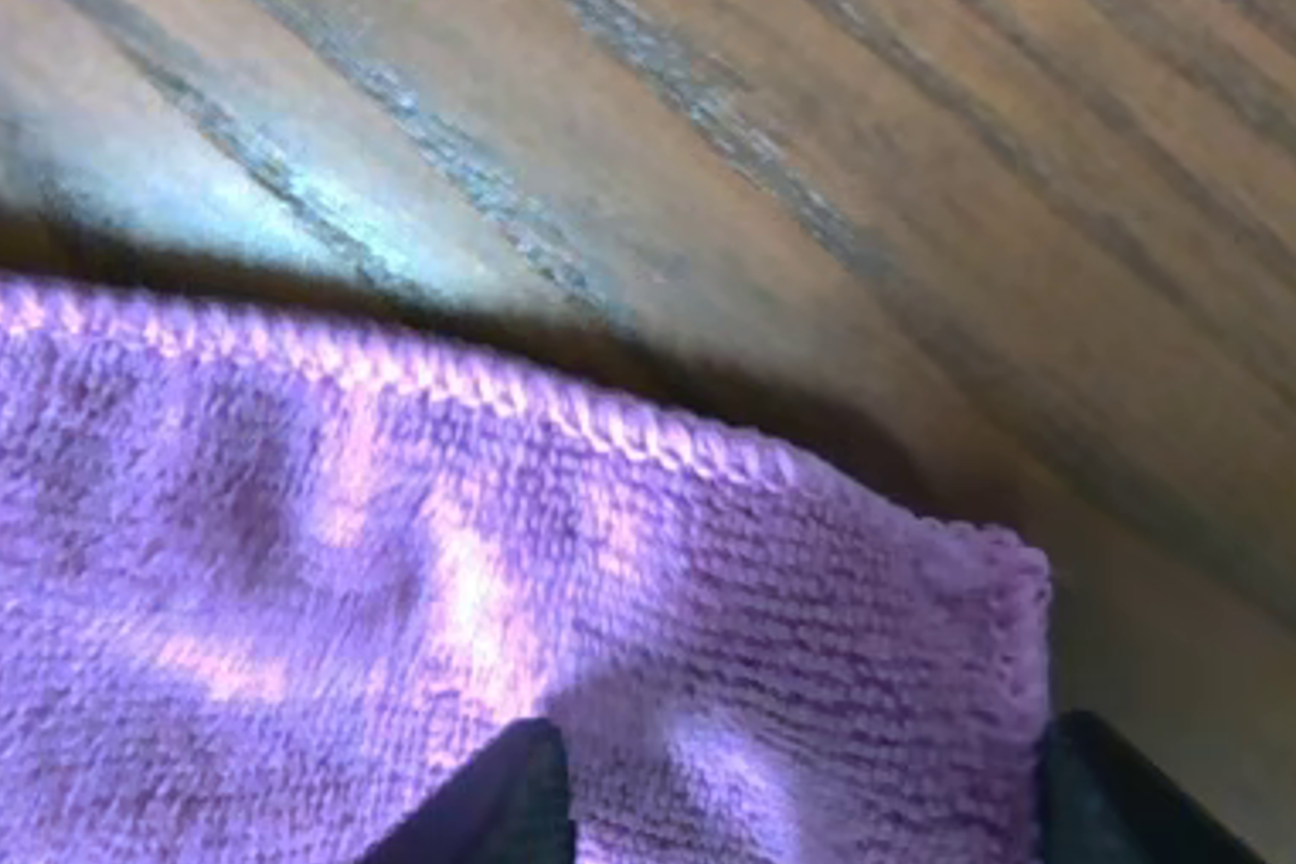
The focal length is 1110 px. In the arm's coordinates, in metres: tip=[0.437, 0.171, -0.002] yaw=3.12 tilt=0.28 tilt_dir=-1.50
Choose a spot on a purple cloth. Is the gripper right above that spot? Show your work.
Purple cloth: pixel (168, 556)
Spot straight below the gripper: (786, 796)
Offset right in the image ≈ -0.053 m
Offset up in the image ≈ 0.021 m
Image right, in the arm's axes = (cos(yaw), sin(yaw)) = (cos(3.12), sin(3.12)) = (-1.000, 0.022)
Image up, in the arm's axes = (-sin(yaw), cos(yaw)) = (-0.022, -1.000)
Move = offset right * image right + offset up * image up = -0.053 * (-1.000, 0.022) + 0.021 * (-0.022, -1.000) = (0.053, -0.022) m
Goal = tip + move = (0.437, 0.171) + (0.053, -0.022) = (0.490, 0.149) m
Length of the move = sqrt(0.053^2 + (-0.022)^2) = 0.057 m
Lined up (within 0.02 m)? 0.057 >= 0.02, so no
